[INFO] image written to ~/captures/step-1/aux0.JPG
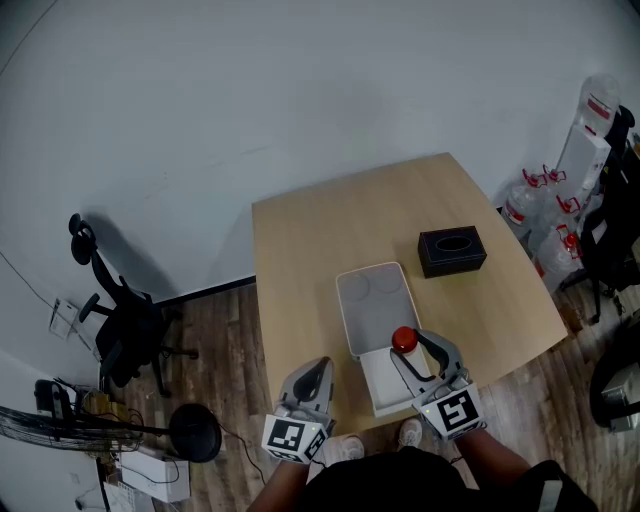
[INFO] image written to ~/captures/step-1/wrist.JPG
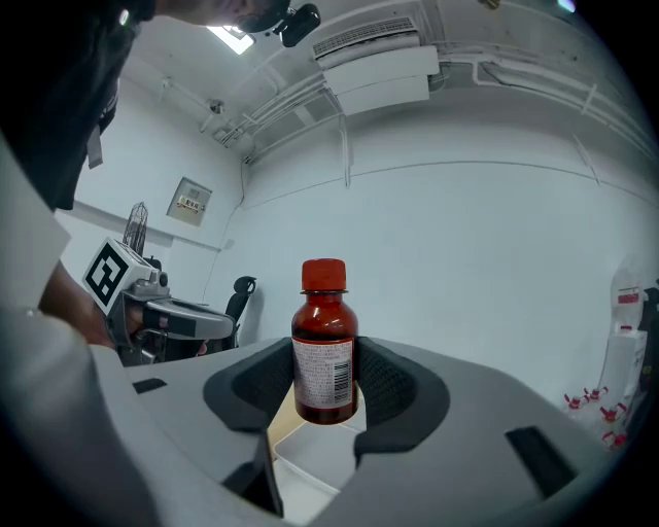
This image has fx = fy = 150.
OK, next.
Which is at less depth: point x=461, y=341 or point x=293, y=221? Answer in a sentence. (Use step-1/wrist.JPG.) I'd say point x=461, y=341.
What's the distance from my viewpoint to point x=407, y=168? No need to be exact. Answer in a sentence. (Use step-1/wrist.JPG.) The depth is 1.0 meters.
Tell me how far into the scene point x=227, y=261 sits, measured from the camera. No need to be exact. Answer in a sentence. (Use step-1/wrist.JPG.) It's 1.9 meters away.
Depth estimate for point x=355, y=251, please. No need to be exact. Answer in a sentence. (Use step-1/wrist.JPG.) I'd estimate 1.1 meters.
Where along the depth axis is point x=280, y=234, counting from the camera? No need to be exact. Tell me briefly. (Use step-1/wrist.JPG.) Maybe 1.5 meters.
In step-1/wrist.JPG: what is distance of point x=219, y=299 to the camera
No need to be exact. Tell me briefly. 1.7 meters.
